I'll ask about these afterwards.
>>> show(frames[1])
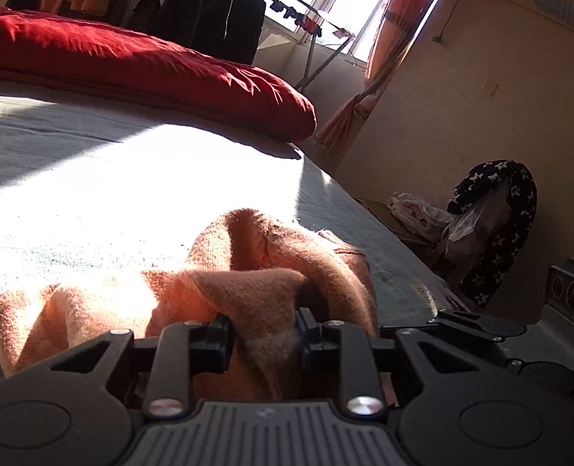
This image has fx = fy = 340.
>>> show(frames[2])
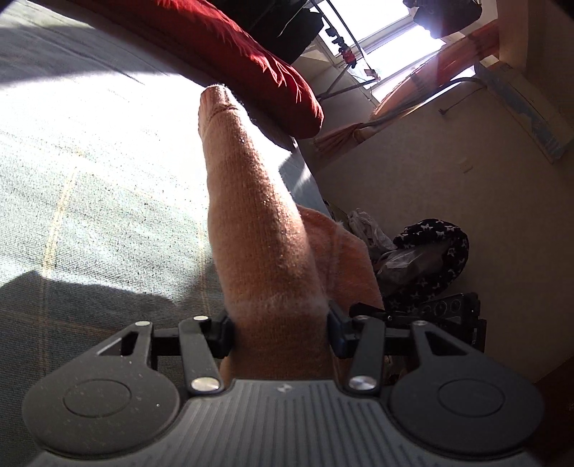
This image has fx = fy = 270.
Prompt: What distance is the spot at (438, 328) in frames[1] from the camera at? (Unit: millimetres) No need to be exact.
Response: That's 249mm.

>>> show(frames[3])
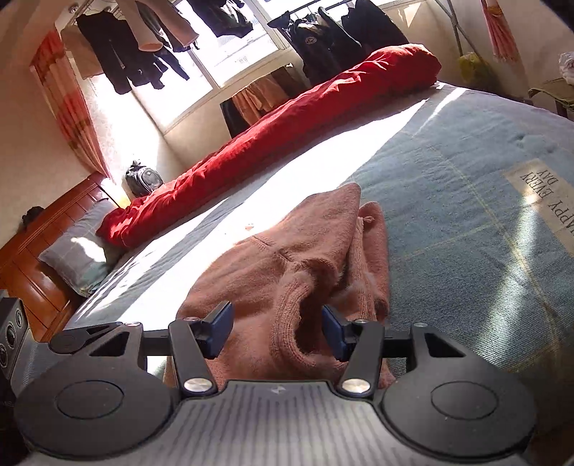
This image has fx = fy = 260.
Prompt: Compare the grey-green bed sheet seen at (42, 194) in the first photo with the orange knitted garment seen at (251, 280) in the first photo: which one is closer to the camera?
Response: The orange knitted garment, it seems.

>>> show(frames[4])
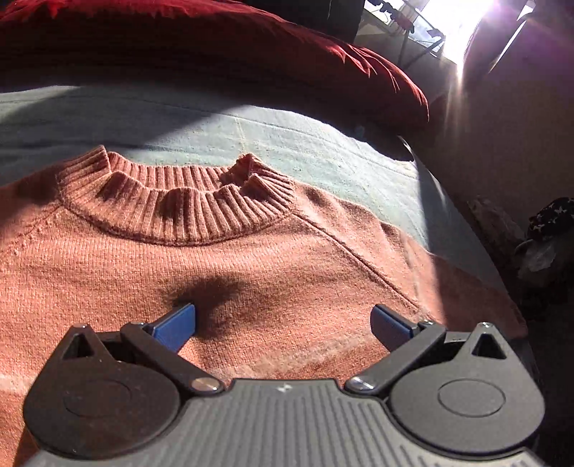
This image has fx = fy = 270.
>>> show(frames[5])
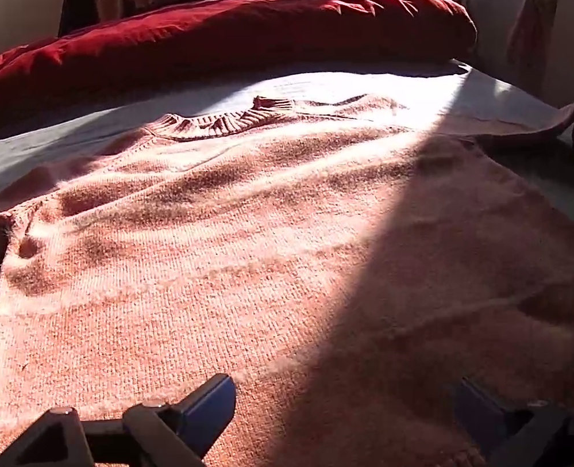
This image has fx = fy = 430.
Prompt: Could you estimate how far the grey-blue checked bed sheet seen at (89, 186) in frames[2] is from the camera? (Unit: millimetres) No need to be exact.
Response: I'd estimate 197mm.

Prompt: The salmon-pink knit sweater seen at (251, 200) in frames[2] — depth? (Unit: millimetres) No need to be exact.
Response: It's about 120mm away.

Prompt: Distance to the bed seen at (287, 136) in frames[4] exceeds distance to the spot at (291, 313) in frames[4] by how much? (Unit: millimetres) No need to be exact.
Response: Looks like 173mm.

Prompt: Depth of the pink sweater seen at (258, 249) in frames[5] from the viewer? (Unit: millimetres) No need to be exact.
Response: Roughly 294mm.

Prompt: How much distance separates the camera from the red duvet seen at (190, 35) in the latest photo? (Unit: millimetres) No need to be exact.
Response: That's 771mm.

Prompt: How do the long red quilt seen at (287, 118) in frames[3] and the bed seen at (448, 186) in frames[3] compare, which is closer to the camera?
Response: The bed, it seems.

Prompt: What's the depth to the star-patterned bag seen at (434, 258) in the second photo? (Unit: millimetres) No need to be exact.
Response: That's 1114mm.

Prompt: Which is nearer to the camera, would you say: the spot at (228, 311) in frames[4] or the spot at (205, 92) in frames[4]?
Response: It looks like the spot at (228, 311) in frames[4] is nearer.

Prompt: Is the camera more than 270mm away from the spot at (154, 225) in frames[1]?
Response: yes

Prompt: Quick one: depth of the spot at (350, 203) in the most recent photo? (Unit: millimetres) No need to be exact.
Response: Depth: 339mm.

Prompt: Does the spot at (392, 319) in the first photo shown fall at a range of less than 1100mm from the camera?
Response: yes

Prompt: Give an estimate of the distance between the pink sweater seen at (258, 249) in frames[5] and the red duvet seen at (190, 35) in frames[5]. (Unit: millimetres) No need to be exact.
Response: Approximately 649mm.

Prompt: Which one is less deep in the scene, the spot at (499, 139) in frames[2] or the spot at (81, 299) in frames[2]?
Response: The spot at (81, 299) in frames[2] is closer.

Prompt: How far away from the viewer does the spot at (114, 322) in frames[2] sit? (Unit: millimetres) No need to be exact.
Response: That's 162mm.

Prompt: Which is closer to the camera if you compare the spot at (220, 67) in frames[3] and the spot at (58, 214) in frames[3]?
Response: Should be the spot at (58, 214) in frames[3].

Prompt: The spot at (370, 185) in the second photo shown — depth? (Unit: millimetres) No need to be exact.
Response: Its depth is about 1813mm.

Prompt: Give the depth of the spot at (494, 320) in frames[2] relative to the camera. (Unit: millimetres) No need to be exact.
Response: I'd estimate 1167mm.

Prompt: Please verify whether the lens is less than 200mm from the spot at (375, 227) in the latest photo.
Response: no

